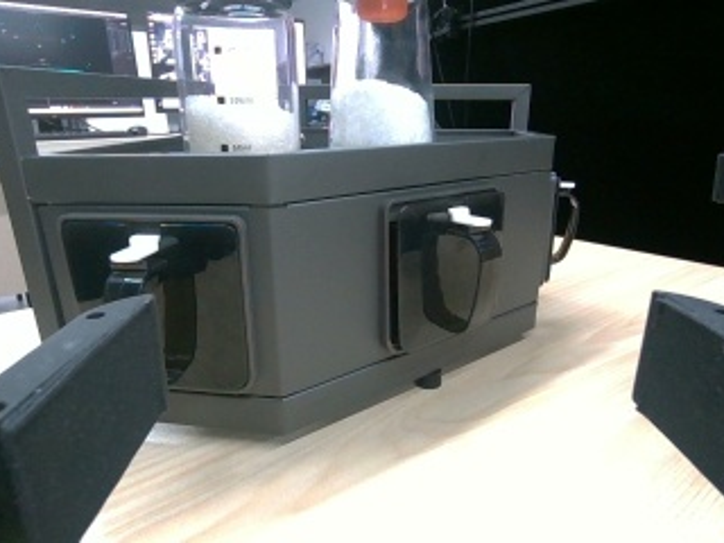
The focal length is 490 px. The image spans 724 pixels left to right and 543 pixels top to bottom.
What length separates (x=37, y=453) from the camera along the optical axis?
0.06m

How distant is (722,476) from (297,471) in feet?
0.59

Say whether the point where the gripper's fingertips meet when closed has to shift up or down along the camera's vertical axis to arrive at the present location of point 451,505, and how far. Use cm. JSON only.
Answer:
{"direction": "down", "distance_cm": 8.9}

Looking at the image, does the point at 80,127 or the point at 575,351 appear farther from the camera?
the point at 80,127

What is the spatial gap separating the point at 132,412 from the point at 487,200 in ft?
0.76

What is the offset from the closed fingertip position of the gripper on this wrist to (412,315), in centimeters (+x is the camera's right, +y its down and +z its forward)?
(1.8, 1.6, 15.0)

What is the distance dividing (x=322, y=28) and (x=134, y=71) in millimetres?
3671

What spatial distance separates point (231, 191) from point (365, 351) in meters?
0.11

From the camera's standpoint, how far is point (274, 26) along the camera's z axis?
23.4 centimetres

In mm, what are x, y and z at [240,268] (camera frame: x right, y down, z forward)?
(-52, -1, 209)

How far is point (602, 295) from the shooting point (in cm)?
45.1

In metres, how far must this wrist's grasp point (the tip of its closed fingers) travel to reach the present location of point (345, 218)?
0.12

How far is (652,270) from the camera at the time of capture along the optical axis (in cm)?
52.8

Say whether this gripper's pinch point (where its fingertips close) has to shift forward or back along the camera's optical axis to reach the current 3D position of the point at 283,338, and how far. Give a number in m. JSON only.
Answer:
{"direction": "forward", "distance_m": 0.109}

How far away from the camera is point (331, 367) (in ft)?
0.80

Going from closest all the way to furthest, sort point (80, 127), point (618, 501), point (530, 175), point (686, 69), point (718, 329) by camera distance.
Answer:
point (718, 329) < point (618, 501) < point (530, 175) < point (686, 69) < point (80, 127)

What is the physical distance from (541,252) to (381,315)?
143 mm

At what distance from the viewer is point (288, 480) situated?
218mm

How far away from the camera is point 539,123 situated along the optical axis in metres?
1.32

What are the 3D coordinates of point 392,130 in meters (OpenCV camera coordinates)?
(0.017, -0.080, 0.280)

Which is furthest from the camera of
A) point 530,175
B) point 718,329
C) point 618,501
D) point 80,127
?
point 80,127

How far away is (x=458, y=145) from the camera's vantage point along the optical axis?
0.26m

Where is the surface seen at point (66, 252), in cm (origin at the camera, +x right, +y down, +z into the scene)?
(-13.2, -0.9, 21.8)

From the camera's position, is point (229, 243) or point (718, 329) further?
point (229, 243)

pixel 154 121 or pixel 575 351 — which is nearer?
pixel 575 351

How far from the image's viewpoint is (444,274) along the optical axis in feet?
0.85

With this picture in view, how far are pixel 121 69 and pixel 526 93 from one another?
1.93m
